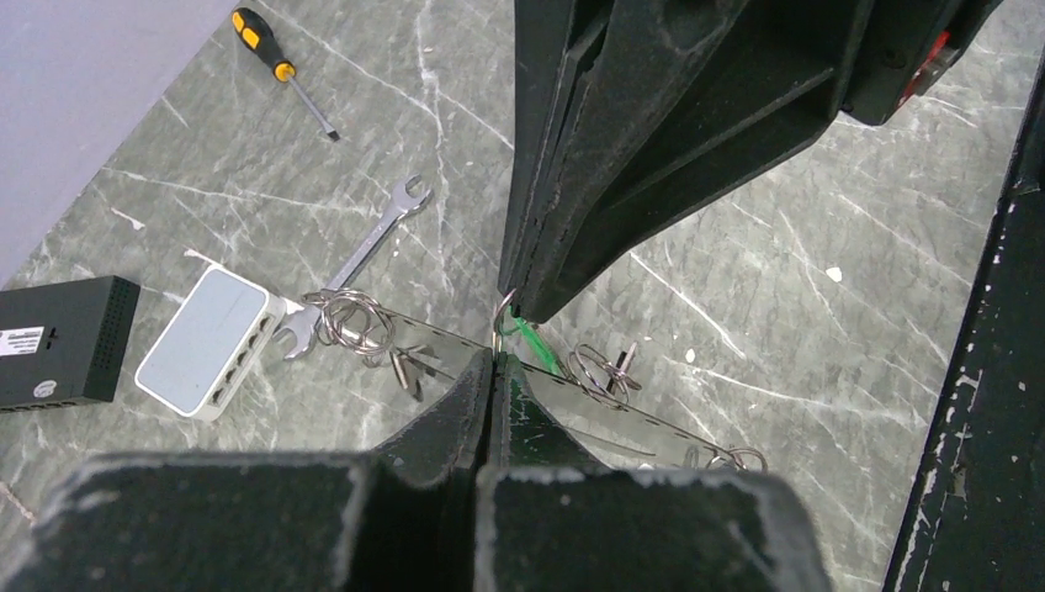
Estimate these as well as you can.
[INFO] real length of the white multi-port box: 10.3 centimetres.
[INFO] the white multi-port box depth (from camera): 38.7 centimetres.
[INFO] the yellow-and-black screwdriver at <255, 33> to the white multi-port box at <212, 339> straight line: 30.9 centimetres.
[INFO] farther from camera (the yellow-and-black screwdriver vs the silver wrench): The yellow-and-black screwdriver.
